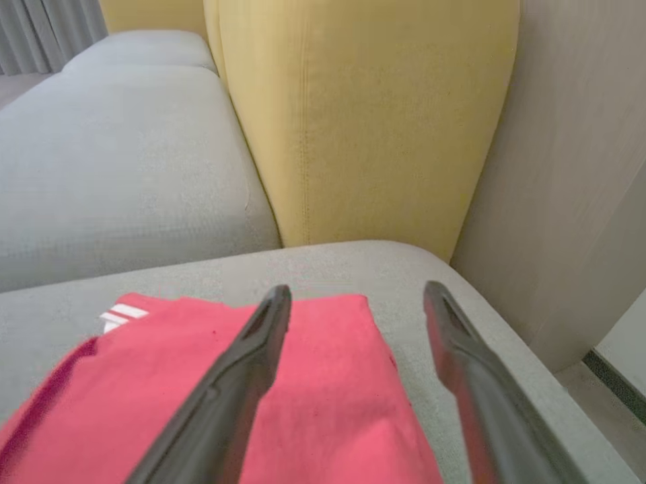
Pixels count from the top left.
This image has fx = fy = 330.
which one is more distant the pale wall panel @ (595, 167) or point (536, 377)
Depth comparison of the pale wall panel @ (595, 167) and point (536, 377): the farther is the pale wall panel @ (595, 167).

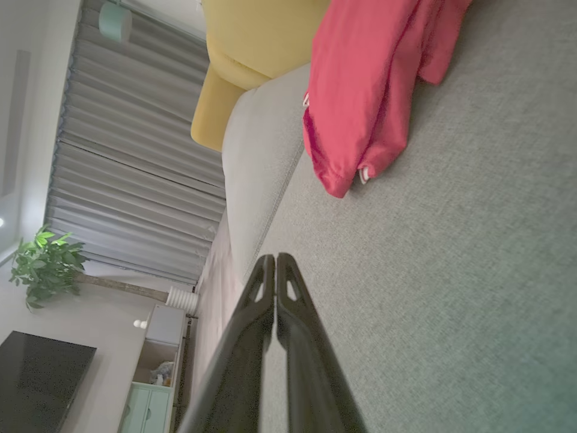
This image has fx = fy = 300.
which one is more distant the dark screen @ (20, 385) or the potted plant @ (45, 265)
Depth comparison of the dark screen @ (20, 385) and the potted plant @ (45, 265): the farther is the potted plant.

